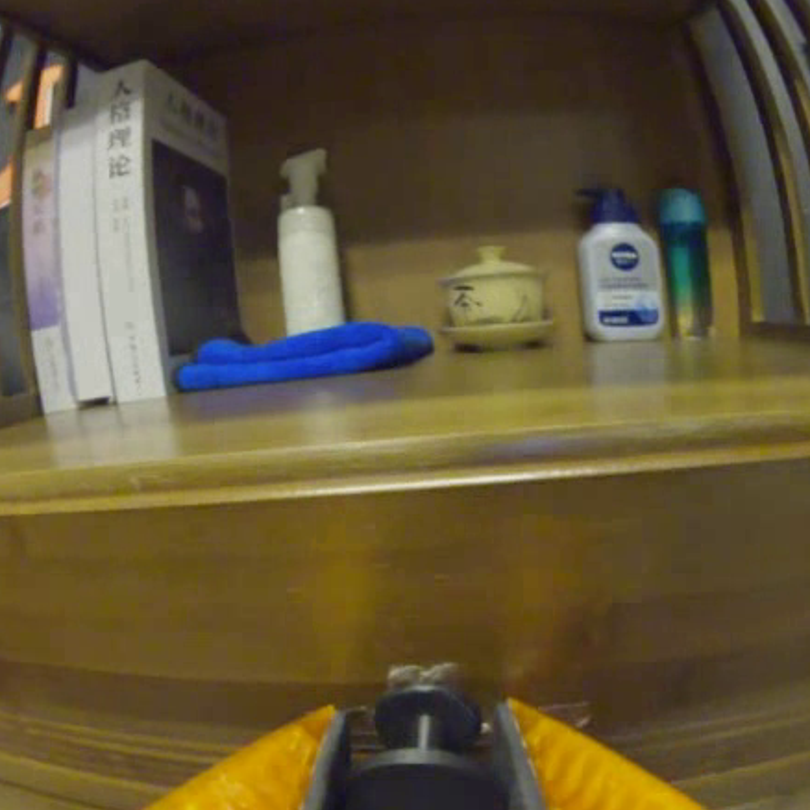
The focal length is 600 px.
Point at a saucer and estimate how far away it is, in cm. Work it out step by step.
Position in the image: (498, 335)
Endpoints: (448, 340), (550, 332)
Size in the image = √((550 - 448)² + (340 - 332)²) = 102 px
True size ≈ 7.0 cm
Depth = focal length × true size / size in the image = 600 × 7.0 / 102 = 41.2 cm
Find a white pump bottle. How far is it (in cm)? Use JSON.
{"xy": [309, 257], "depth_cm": 40.7}
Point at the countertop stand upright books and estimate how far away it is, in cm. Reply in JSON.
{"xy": [128, 239], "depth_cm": 30.1}
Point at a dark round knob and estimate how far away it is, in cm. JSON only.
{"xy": [426, 775], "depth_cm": 11.2}
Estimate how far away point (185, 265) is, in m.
0.360
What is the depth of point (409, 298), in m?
0.459
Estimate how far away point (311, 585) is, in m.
0.135
